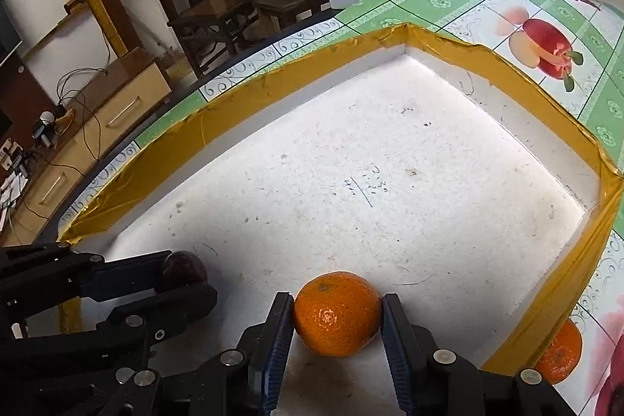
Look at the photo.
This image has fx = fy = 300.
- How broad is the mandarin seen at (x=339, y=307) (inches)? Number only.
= 1.3
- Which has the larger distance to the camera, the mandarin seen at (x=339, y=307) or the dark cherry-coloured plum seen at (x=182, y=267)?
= dark cherry-coloured plum
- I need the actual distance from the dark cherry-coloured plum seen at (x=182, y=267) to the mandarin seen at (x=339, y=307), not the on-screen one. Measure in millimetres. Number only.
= 79
